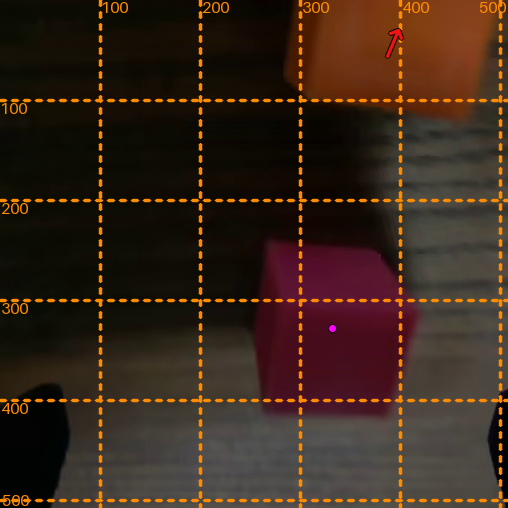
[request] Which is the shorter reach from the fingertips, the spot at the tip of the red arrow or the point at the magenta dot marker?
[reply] the point at the magenta dot marker
